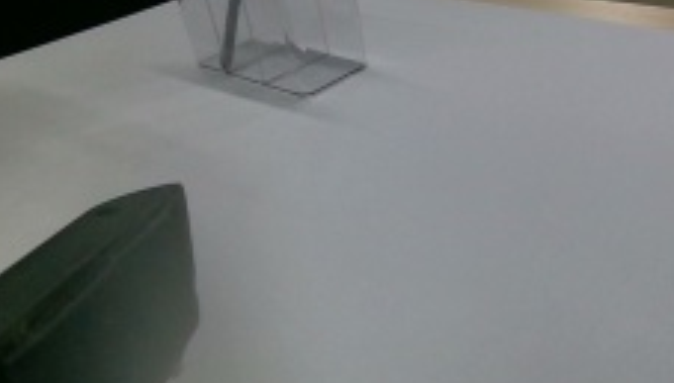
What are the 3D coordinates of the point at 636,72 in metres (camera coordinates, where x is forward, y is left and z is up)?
(0.363, -0.180, 0.072)

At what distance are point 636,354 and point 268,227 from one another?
0.17 meters

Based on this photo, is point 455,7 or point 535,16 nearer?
point 535,16

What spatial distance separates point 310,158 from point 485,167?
95 mm

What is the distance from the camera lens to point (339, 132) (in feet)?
1.22

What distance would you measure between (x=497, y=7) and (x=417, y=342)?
0.36 meters

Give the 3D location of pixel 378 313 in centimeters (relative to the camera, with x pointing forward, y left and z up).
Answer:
(24.1, -1.6, -4.5)

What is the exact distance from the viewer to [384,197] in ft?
1.00

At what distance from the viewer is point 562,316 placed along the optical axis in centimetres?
21.9

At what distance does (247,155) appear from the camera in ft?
1.20

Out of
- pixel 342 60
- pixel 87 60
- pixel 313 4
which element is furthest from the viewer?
pixel 87 60

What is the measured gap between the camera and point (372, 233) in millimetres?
283

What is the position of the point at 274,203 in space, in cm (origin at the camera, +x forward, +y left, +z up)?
(31.9, 2.8, -0.5)

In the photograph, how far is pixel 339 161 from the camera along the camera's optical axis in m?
0.34

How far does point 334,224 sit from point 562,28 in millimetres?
257

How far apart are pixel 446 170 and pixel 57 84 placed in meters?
0.34

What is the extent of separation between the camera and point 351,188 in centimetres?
31.7

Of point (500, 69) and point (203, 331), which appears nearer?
point (203, 331)

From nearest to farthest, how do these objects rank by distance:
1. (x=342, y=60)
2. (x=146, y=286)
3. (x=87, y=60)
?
(x=146, y=286) → (x=342, y=60) → (x=87, y=60)

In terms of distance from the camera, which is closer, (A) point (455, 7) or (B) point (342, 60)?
(B) point (342, 60)

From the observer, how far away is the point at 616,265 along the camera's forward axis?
0.23 metres

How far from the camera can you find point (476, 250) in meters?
0.26

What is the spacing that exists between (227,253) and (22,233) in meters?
0.11
